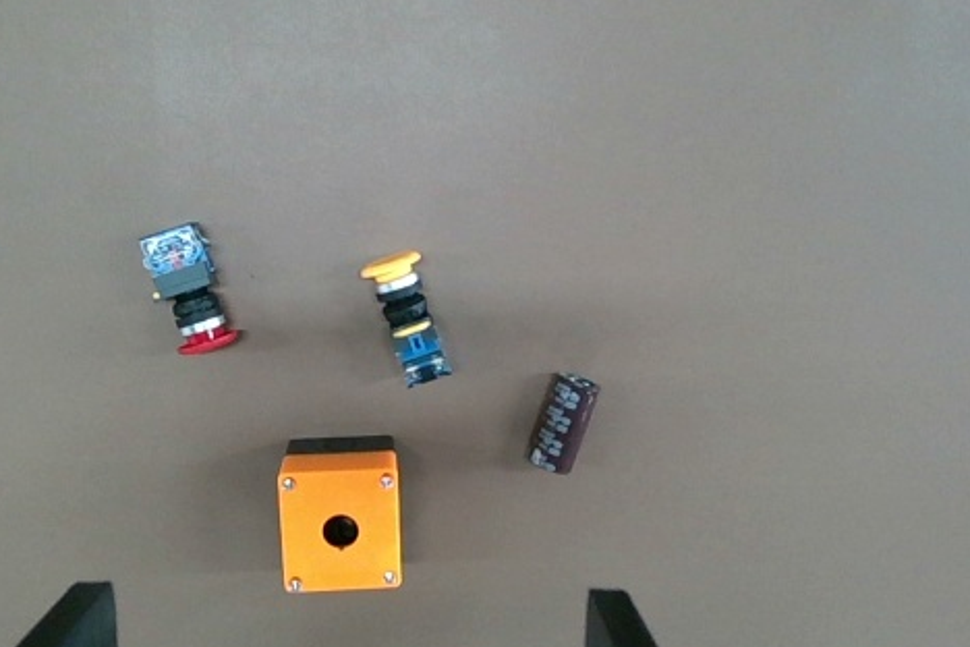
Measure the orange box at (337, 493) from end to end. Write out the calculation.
Real size ≈ 9.7 cm
Edges: (335, 437), (342, 590)
Size in the image = √((342 - 335)² + (590 - 437)²) = 153 px
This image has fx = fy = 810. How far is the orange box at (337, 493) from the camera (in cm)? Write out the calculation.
Distance from the camera = focal length · real size / size in the image = 810 · 9.7 / 153 = 51.4 cm
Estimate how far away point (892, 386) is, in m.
0.556
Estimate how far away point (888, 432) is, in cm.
56.3
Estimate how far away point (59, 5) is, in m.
0.478
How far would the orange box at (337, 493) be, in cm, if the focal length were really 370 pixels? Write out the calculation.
Distance from the camera = focal length · real size / size in the image = 370 · 9.7 / 153 = 23.5 cm
